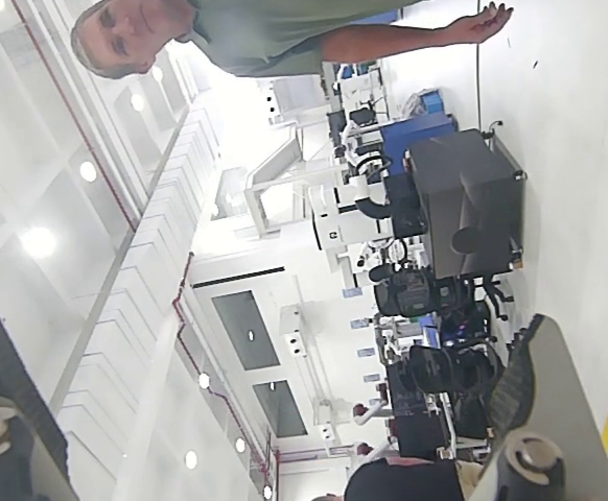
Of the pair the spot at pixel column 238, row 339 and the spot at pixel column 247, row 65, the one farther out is the spot at pixel column 238, row 339.
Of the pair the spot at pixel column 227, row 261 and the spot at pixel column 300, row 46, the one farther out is the spot at pixel column 227, row 261.
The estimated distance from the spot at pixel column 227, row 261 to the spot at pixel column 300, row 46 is 19.5ft.
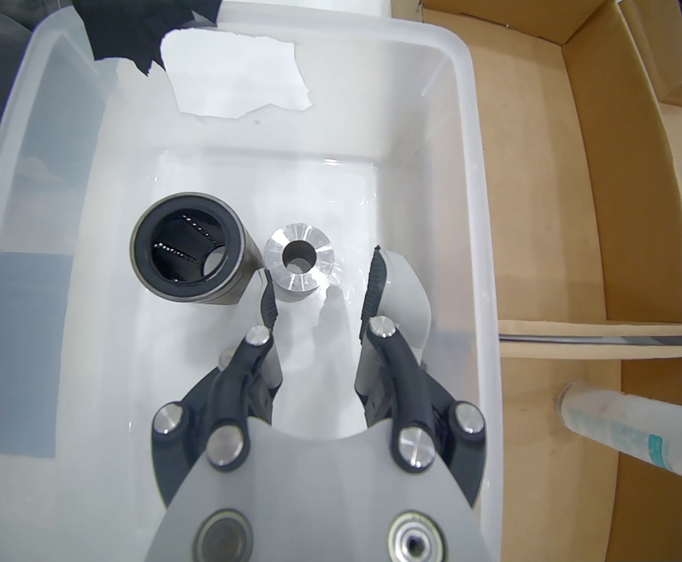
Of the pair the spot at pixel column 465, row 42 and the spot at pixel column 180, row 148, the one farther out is the spot at pixel column 465, row 42.
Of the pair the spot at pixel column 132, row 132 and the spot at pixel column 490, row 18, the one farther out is the spot at pixel column 490, row 18.
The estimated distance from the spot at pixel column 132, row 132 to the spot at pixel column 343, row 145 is 0.5ft.
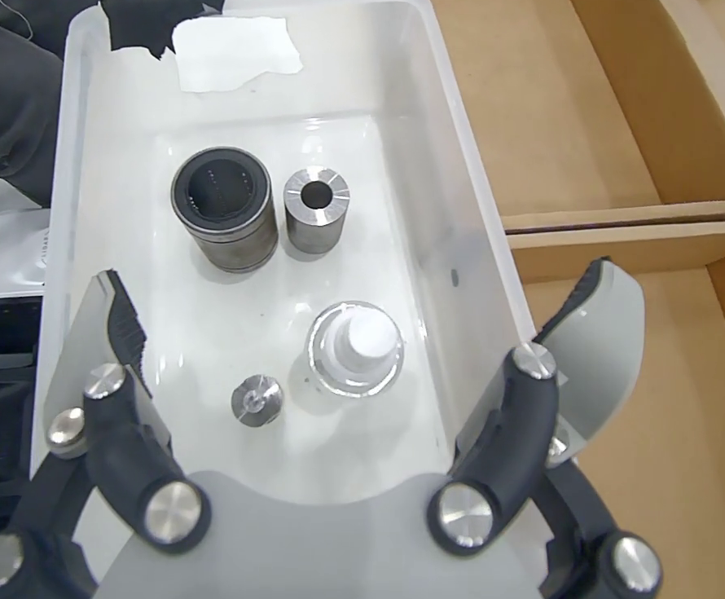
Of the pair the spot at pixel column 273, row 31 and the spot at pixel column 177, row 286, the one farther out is the spot at pixel column 177, row 286.
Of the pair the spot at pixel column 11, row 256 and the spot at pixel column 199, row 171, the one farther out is the spot at pixel column 11, row 256.
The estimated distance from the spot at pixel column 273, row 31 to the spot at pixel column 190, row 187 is 0.3ft.
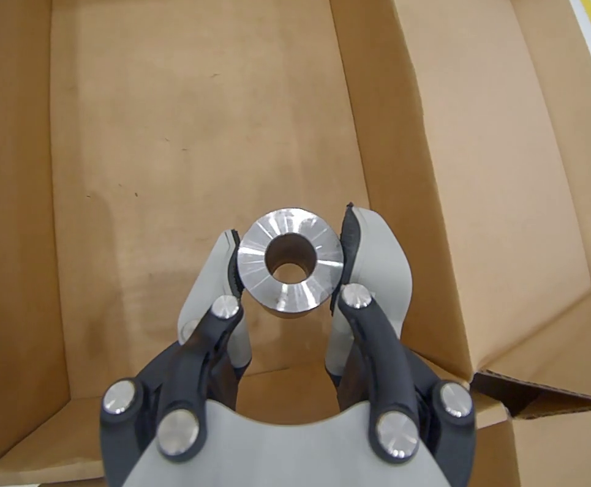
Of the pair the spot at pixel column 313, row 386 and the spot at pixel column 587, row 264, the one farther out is the spot at pixel column 587, row 264.
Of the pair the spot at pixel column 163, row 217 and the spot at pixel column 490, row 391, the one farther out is the spot at pixel column 163, row 217.
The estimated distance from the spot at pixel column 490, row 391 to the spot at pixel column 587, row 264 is 0.7ft.
